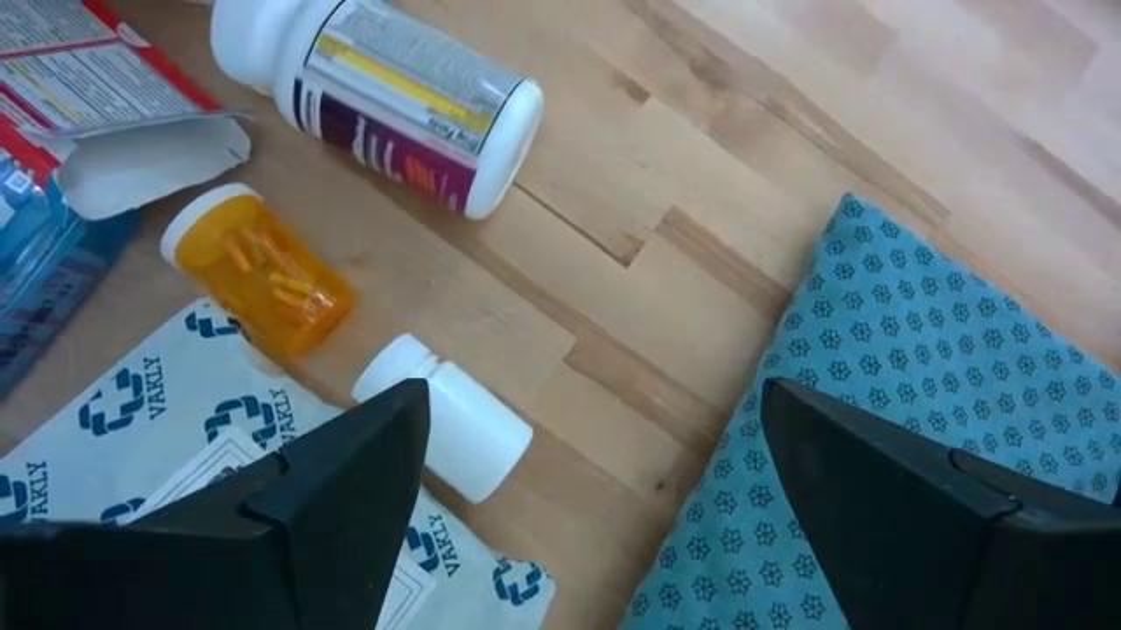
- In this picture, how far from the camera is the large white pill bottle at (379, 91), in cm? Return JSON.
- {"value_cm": 21.8}
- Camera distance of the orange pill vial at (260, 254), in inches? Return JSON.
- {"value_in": 9.4}
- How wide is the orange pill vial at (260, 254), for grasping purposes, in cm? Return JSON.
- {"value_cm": 4.0}
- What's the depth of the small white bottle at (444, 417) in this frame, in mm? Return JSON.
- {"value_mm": 229}
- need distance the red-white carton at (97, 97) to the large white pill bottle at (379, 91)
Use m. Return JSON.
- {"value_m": 0.113}
